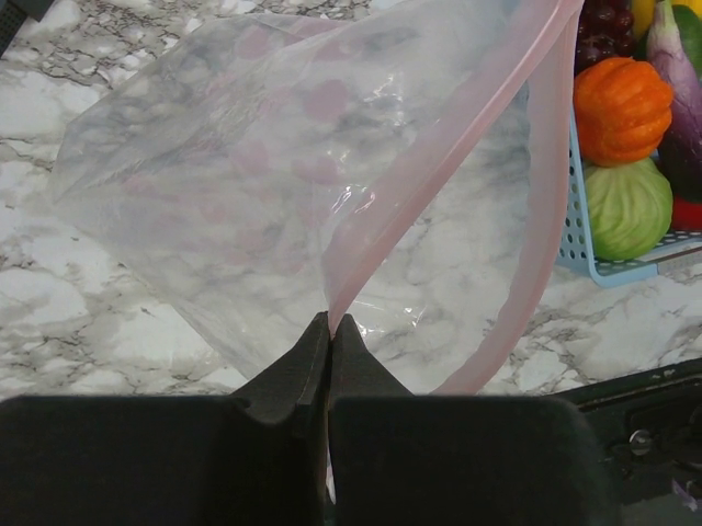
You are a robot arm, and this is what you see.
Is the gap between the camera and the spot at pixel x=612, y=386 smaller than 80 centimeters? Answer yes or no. yes
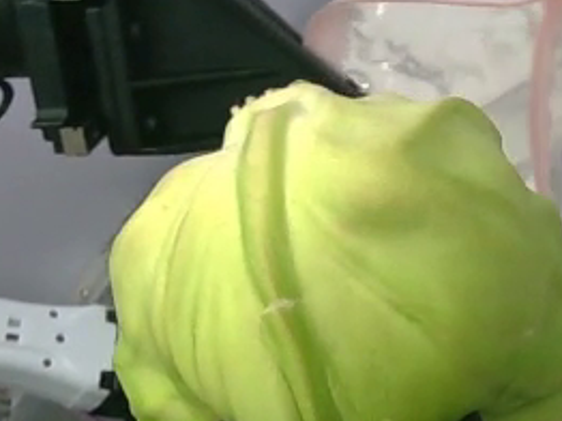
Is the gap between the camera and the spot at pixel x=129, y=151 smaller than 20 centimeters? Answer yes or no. no
